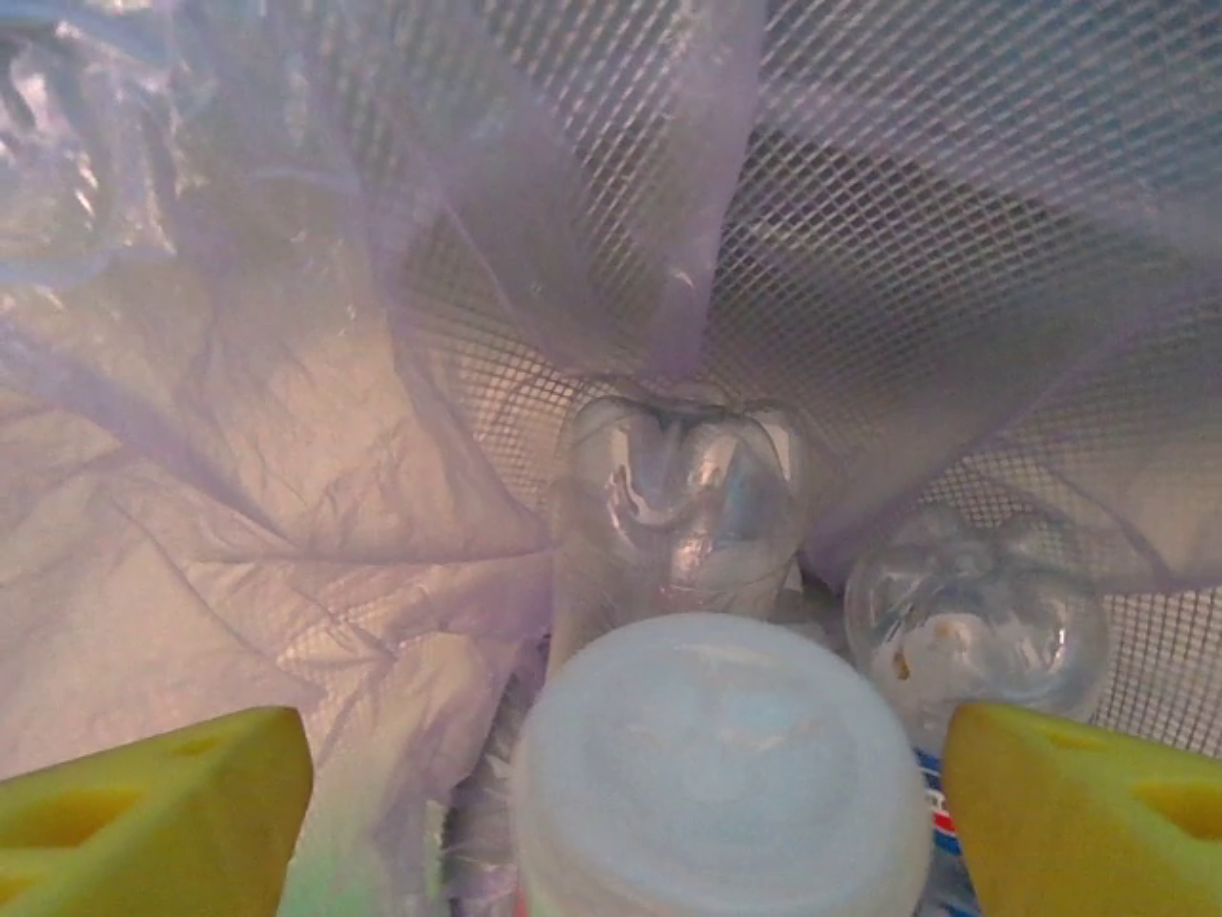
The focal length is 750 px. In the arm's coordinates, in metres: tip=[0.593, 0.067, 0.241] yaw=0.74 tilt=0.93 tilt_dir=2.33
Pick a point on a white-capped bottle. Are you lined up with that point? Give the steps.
White-capped bottle: at (722, 765)
Going straight down, the gripper lands at: (625, 746)
Error right in the image ≈ 0.012 m
Error up in the image ≈ -0.003 m
Image right, in the arm's axes = (cos(yaw), sin(yaw)) = (cos(0.74), sin(0.74)) = (0.738, 0.674)
Image up, in the arm's axes = (-sin(yaw), cos(yaw)) = (-0.674, 0.738)
Move = error right * image right + error up * image up = 0.012 * (0.738, 0.674) + (-0.003) * (-0.674, 0.738) = (0.011, 0.006) m
New position = tip + move = (0.593, 0.067) + (0.011, 0.006) = (0.604, 0.073) m
Length of the move = sqrt(0.011^2 + 0.006^2) = 0.013 m
Lined up (within 0.02 m)? 0.013 < 0.02, so yes
